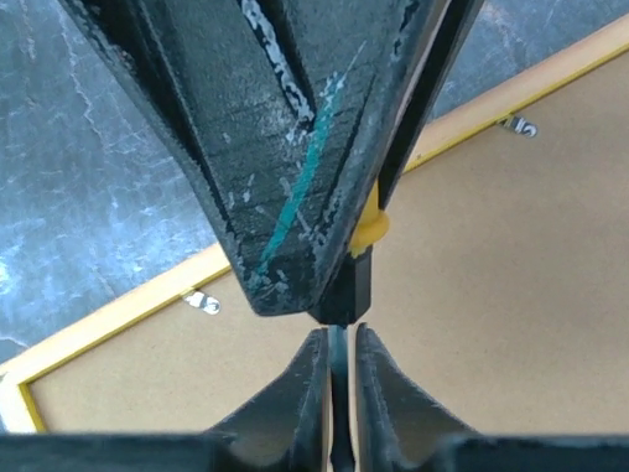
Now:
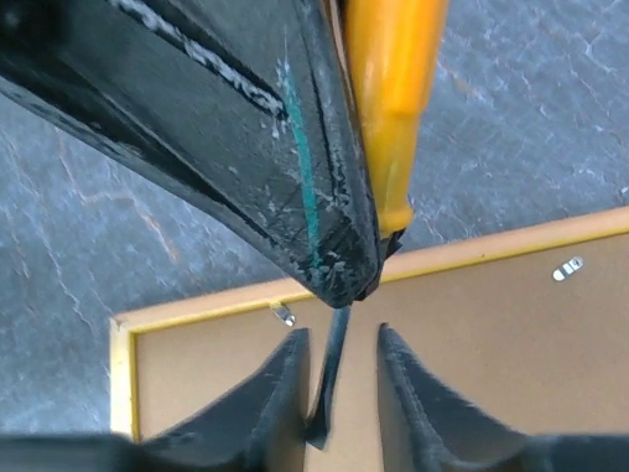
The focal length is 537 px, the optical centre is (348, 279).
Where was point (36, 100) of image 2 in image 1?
moved
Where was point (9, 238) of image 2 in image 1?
[15, 2]
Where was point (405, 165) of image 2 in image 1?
moved
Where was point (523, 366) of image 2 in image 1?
[619, 320]
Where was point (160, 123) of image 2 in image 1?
moved
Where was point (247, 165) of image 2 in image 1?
moved
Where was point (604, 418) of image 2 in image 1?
out of view
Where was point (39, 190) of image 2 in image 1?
out of view
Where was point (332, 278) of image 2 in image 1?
moved
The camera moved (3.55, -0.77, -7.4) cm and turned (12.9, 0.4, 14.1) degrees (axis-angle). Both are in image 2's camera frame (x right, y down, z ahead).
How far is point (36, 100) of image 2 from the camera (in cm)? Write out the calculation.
Match in image 1: it moved, so can't triangulate
Depth: about 8.7 cm
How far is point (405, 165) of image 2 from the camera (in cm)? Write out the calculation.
Match in image 1: it moved, so can't triangulate
Depth: about 9.8 cm
